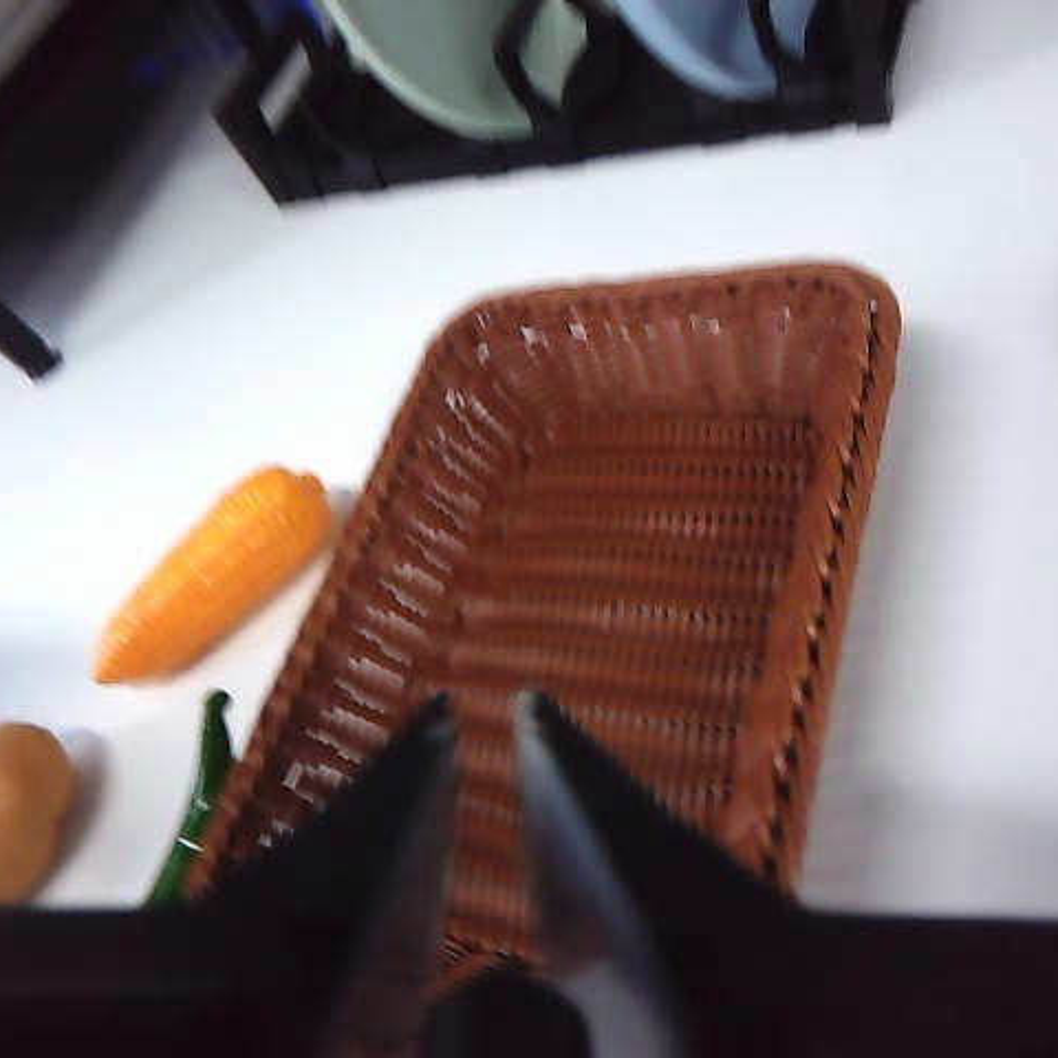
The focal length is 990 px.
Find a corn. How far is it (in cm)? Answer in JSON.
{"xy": [219, 569], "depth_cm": 44.4}
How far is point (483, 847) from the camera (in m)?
0.351
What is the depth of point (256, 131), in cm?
65.7
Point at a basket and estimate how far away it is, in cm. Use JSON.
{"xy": [649, 574], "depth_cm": 39.0}
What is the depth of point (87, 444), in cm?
63.0
